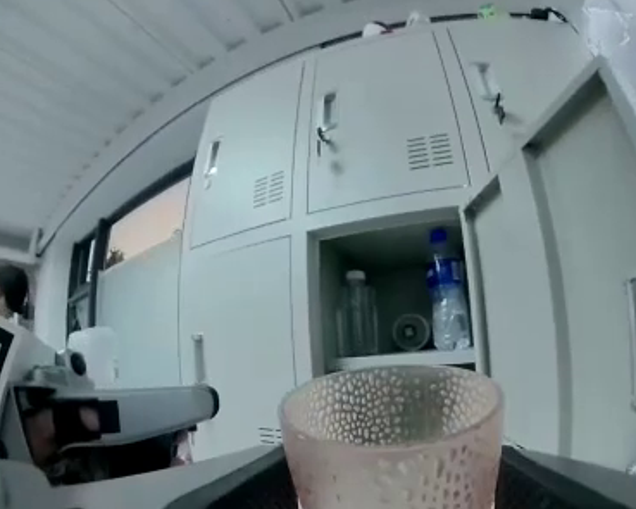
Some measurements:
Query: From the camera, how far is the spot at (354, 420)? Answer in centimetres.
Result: 9.0 cm or so.
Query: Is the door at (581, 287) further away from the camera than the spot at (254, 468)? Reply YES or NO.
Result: YES.
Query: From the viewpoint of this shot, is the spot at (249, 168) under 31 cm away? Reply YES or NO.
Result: NO.
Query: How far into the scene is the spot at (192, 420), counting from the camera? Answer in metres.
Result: Somewhere near 0.148 m.
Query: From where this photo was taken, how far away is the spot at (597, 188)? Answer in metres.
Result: It's about 0.123 m away.
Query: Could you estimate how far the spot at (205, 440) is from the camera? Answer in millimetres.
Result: It's 433 mm away.
